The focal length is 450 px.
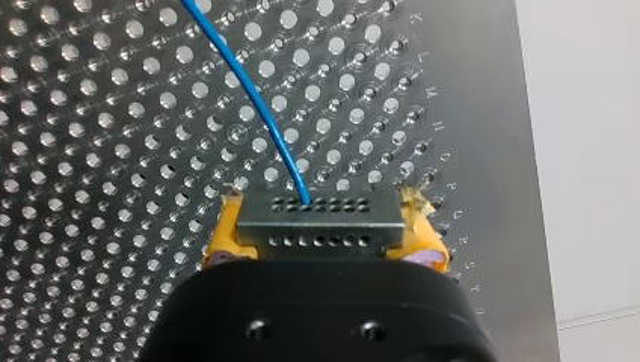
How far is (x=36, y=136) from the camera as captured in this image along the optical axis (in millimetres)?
273

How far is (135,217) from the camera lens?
0.295m

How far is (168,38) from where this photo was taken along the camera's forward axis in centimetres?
24.5

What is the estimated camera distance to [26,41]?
0.249 m

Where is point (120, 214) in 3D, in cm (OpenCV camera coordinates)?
(-12.9, 1.9, 29.4)

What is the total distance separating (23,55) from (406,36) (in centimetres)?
21.1

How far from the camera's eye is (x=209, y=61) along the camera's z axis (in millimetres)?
249

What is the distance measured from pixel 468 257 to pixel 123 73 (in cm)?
23.9

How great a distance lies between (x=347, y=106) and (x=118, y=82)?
0.428ft

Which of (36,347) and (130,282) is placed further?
(36,347)

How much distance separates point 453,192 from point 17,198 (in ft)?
0.909

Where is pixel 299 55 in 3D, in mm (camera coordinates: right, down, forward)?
(-10, -71, 246)

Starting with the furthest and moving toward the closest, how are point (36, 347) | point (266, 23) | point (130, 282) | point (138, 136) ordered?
point (36, 347), point (130, 282), point (138, 136), point (266, 23)

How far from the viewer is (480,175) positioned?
0.895 feet

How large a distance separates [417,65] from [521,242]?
0.135 metres

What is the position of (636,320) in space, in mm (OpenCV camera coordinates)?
(309, 131, 439)

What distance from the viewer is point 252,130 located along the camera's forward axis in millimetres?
266

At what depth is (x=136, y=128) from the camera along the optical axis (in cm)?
26.8

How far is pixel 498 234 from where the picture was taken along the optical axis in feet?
0.950

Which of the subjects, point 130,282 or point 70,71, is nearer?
point 70,71

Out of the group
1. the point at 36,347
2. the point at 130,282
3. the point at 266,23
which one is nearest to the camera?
the point at 266,23

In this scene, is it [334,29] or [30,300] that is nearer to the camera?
[334,29]

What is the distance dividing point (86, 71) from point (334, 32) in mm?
140
